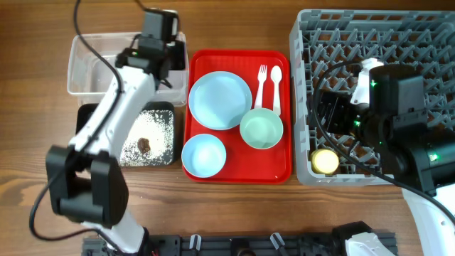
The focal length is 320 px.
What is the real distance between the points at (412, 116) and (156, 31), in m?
0.447
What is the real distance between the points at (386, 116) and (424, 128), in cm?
4.9
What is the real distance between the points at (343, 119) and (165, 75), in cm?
32.8
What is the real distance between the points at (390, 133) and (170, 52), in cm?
45.6
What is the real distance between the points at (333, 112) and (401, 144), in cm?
15.3
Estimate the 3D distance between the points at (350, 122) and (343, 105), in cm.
3.1
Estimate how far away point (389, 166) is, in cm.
41.4
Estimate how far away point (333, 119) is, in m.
0.545
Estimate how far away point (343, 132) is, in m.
0.558
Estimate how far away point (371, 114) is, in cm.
49.5
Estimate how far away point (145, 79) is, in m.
0.540
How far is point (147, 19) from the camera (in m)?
0.598
